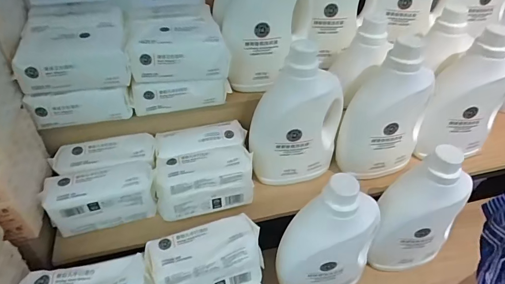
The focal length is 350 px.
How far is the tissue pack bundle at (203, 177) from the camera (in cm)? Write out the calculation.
Edge pixels: (154, 179), (252, 161)
Physical size ≈ 20.9 cm
Apparent size = √((252 − 154)² + (179 − 161)²) = 100 px
Depth = focal length × physical size / apparent size = 350 × 20.9 / 100 = 73.1 cm
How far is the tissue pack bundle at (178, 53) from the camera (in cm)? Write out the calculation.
Edge pixels: (179, 6), (179, 110)
Physical size ≈ 21.9 cm
Apparent size = 110 − 6 = 104 px
Depth = focal length × physical size / apparent size = 350 × 21.9 / 104 = 73.7 cm
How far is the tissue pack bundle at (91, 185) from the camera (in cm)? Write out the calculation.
Edge pixels: (40, 194), (154, 194)
Physical size ≈ 22.8 cm
Apparent size = 154 − 40 = 114 px
Depth = focal length × physical size / apparent size = 350 × 22.8 / 114 = 70.0 cm
